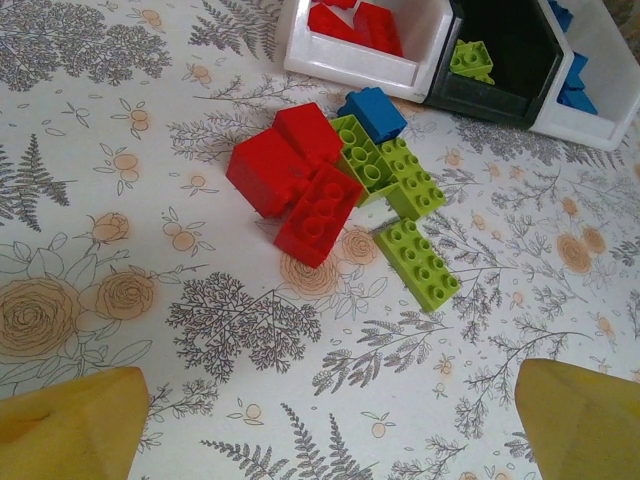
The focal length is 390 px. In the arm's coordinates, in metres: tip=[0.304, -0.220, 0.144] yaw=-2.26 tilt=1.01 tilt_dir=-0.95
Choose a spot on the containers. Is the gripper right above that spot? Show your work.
Containers: at (365, 62)
Where the gripper would land: (236, 422)
Error right in the image ~ 0.064 m
Error up in the image ~ 0.247 m
Image right, in the arm's axes = (cos(yaw), sin(yaw)) = (cos(-2.26), sin(-2.26)) = (-0.636, -0.772)
Image up, in the arm's axes = (-sin(yaw), cos(yaw)) = (0.772, -0.636)
Move = error right * image right + error up * image up = 0.064 * (-0.636, -0.772) + 0.247 * (0.772, -0.636) = (0.150, -0.207) m
New position = tip + move = (0.304, -0.220) + (0.150, -0.207) = (0.454, -0.427) m
Distance to move = sqrt(0.150**2 + (-0.207)**2) = 0.256 m
Lined up (within 0.02 m)? 0.256 >= 0.02, so no
